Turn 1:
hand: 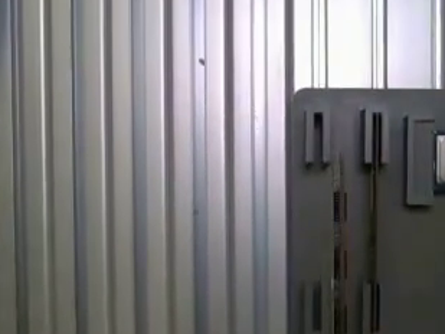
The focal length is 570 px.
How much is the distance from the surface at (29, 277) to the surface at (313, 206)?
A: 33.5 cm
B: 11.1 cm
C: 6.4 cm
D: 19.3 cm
D
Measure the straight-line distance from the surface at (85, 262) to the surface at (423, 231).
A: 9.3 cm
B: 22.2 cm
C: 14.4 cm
B
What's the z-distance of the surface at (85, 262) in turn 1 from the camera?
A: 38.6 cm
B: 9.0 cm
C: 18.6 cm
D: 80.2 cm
A
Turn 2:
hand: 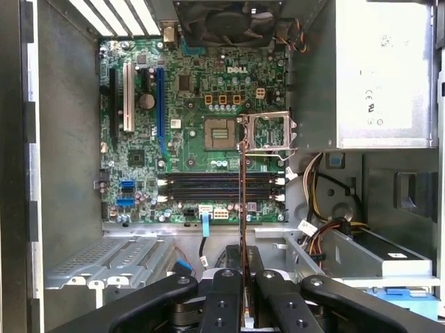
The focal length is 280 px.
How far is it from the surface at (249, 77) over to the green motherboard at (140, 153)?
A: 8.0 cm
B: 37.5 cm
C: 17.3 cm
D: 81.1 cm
C
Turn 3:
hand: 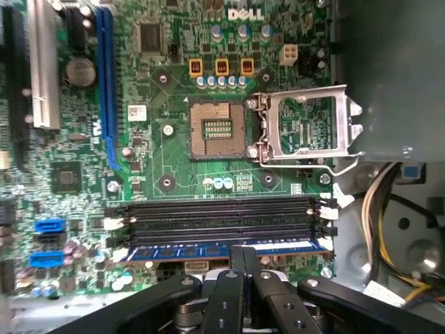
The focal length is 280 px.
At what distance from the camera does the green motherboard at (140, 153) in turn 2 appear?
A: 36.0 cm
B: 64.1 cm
A
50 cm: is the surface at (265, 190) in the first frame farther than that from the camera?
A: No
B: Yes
A
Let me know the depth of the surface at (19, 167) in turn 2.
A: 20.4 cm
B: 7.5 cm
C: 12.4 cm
A
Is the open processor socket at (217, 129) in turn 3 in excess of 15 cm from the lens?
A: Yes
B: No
A
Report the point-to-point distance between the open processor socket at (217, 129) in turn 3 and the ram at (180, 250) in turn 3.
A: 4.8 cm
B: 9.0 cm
B
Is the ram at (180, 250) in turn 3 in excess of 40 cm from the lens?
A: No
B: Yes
A
